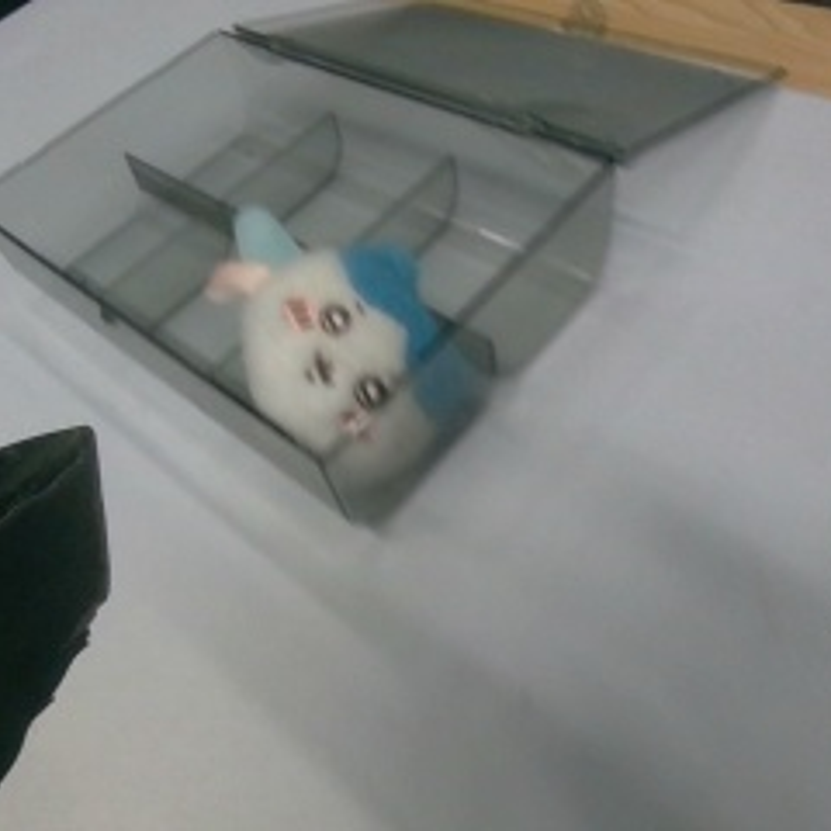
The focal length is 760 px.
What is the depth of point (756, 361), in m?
0.217
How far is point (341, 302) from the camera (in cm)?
19.8
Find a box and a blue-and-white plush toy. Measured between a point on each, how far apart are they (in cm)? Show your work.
Box: pixel (424, 129), depth ≈ 25.8 cm
Blue-and-white plush toy: pixel (341, 330), depth ≈ 19.5 cm
Offset across the image ≈ 8.0 cm
Depth offset = 25.8 - 19.5 = 6.3 cm
Straight-line distance = sqrt(offset across the image^2 + depth offset^2) = sqrt(8.0^2 + 6.3^2) = 10.2 cm
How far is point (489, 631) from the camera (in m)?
0.185
